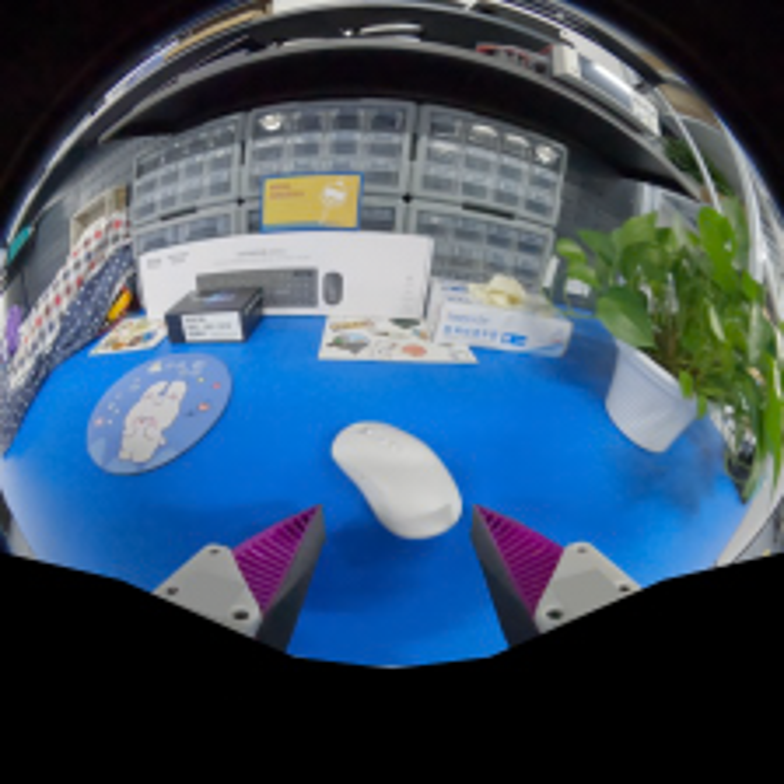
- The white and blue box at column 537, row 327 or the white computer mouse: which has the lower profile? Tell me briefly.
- The white computer mouse is less tall.
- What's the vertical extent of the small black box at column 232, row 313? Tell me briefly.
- I'd say 0.053 m.
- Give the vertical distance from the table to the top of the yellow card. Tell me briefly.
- It reaches 0.218 m.
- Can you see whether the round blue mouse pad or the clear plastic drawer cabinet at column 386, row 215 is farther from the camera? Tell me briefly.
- The clear plastic drawer cabinet is farther.
